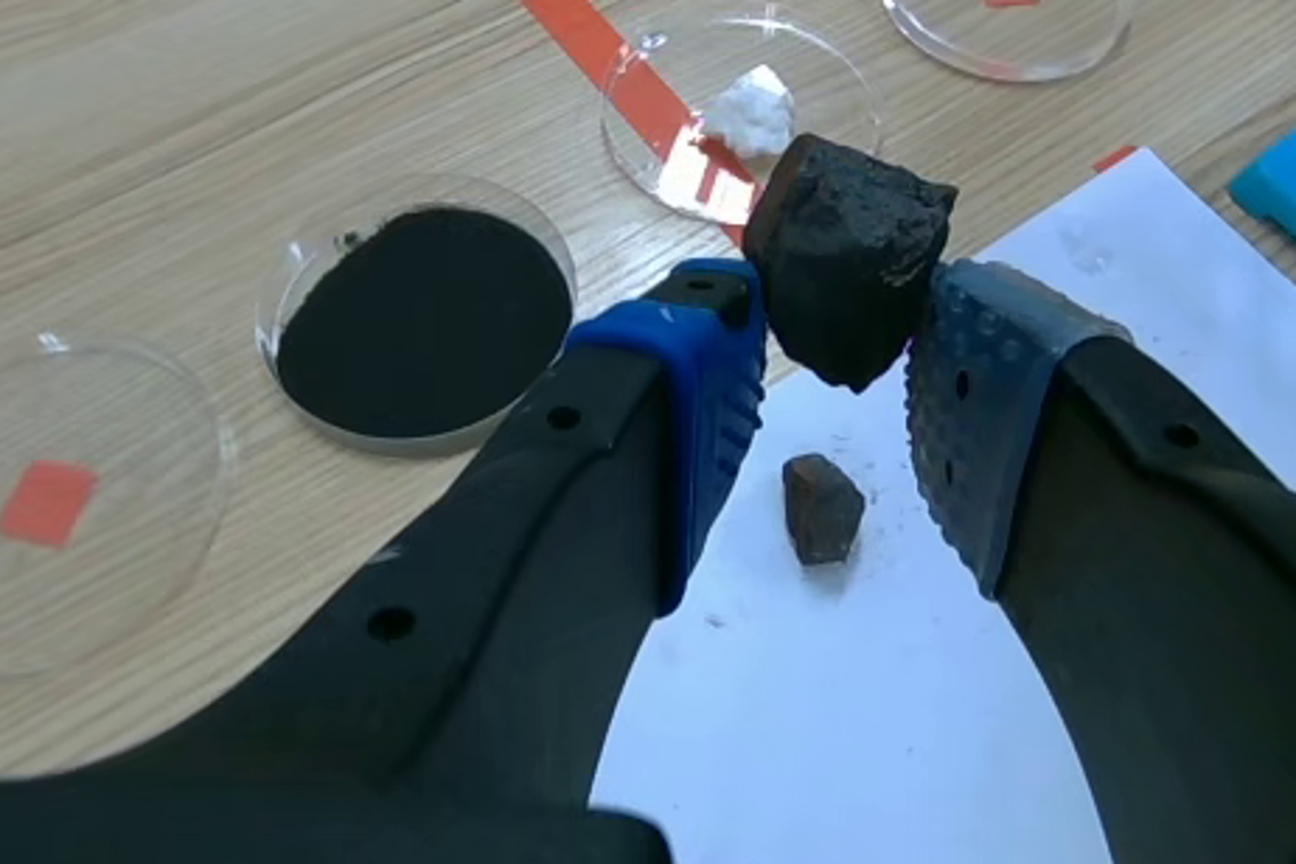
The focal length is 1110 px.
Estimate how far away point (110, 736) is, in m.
0.246
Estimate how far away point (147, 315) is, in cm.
30.5
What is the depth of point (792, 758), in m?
0.251
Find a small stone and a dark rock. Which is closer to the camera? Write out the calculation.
Small stone: at (826, 506), depth ≈ 26.7 cm
Dark rock: at (845, 239), depth ≈ 13.4 cm
Comparison: 13.4 < 26.7
Answer: dark rock
